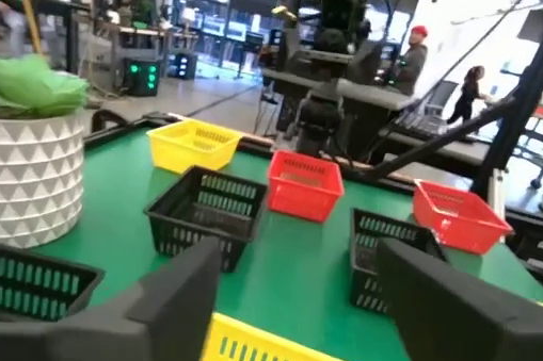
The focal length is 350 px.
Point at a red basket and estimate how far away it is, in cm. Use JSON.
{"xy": [310, 197], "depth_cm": 50.2}
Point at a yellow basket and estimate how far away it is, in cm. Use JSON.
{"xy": [190, 148], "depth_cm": 53.8}
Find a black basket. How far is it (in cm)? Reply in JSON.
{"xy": [209, 206], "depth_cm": 48.0}
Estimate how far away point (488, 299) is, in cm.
6.5
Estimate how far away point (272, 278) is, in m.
0.370
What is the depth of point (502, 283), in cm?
46.6
